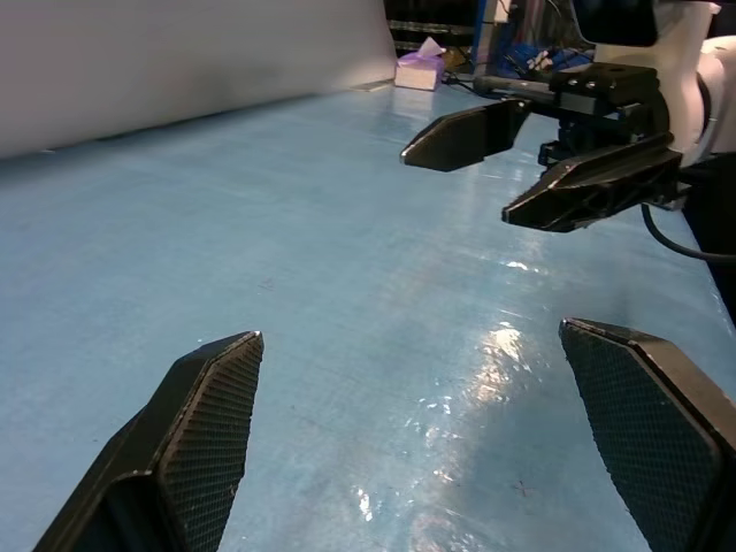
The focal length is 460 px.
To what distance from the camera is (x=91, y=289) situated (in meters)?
0.281

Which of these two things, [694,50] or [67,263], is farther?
[67,263]

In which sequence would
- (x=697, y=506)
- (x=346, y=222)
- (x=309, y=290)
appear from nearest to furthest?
1. (x=697, y=506)
2. (x=309, y=290)
3. (x=346, y=222)

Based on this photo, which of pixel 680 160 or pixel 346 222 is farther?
pixel 346 222

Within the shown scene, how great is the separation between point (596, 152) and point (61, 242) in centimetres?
34.8

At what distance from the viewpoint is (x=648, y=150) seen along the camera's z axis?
193mm

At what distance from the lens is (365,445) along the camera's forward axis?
0.195 metres

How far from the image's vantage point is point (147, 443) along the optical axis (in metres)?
0.065

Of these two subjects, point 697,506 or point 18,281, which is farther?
point 18,281

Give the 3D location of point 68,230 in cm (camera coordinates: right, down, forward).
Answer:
(-22.8, -3.8, 34.4)

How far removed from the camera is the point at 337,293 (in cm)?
29.4

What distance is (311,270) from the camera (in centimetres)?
31.6

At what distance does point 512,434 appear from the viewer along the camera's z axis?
0.674ft

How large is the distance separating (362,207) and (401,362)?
0.667ft

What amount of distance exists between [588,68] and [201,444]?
22.8 cm

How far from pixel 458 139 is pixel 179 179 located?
1.053 ft

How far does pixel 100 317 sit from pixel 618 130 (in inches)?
11.11

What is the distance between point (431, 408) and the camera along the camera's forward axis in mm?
215

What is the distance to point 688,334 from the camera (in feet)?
0.913

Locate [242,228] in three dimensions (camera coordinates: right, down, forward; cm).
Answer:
(-10.0, -4.1, 36.4)

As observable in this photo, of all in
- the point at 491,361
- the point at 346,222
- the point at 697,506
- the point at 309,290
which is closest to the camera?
the point at 697,506

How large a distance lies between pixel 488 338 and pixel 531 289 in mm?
71

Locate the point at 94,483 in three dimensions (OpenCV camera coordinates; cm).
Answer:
(-3.7, 2.7, 6.1)
